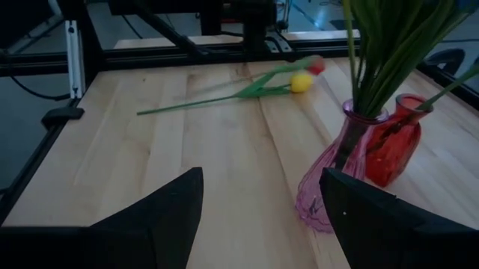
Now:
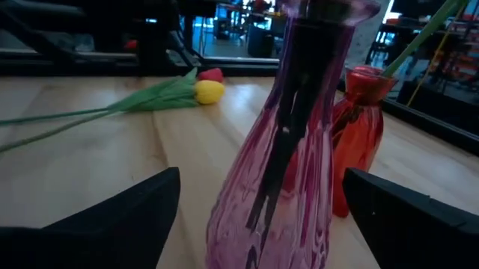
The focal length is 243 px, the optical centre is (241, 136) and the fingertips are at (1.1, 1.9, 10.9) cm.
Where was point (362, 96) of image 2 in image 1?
[403, 118]
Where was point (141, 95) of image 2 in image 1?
[251, 86]
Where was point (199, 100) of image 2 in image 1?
[291, 89]
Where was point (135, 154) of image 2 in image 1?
[254, 132]
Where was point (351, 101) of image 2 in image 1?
[396, 120]
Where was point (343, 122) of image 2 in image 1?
[388, 132]
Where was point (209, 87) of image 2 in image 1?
[300, 81]
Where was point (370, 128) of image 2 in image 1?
[407, 138]
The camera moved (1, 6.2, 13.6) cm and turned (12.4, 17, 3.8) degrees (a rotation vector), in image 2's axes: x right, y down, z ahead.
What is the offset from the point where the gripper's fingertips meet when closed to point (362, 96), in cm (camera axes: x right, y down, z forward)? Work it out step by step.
Match in image 1: (403, 118)
Lens distortion: small
Corrected for the turn = (403, 118) rotated by (-12.4, -17, -3.8) degrees = (314, 163)
Parallax in y = 163 - 96 = 67 px
Pixels from centre = 163 - 136 = 27 px
Depth = (focal length · move down - pixels from centre · move ahead) / parallax = (243 · 6.2 - 27 · 13.6) / 67 = (1506.6 - 367.2) / 67 = 1139.4 / 67 = 17.0 cm
Right of the camera = (x - centre x) · depth / focal length = (362 - 241) · 17.0 / 243 = 8.5 cm
Down from the camera = (y - centre y) · depth / focal length = (96 - 136) · 17.0 / 243 = -2.8 cm
Offset = (right, down, depth) - fingertips = (8.5, -2.8, 17.0) - (1.1, 1.9, 10.9) = (7.4, -4.7, 6.1) cm
Between the fingers? no
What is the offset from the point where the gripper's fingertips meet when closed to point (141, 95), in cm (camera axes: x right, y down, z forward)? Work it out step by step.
Match in image 1: (251, 86)
Lens distortion: small
Corrected for the turn = (251, 86) rotated by (-12.4, -17, -3.8) degrees = (176, 141)
Parallax in y = 141 - 95 = 46 px
Pixels from centre = 141 - 136 = 5 px
Depth = (focal length · move down - pixels from centre · move ahead) / parallax = (243 · 6.2 - 5 · 13.6) / 46 = (1506.6 - 68) / 46 = 1438.6 / 46 = 31.3 cm
Right of the camera = (x - centre x) · depth / focal length = (141 - 241) · 31.3 / 243 = -12.9 cm
Down from the camera = (y - centre y) · depth / focal length = (95 - 136) · 31.3 / 243 = -5.3 cm
Offset = (right, down, depth) - fingertips = (-12.9, -5.3, 31.3) - (1.1, 1.9, 10.9) = (-14.0, -7.2, 20.4) cm
Between the fingers? no
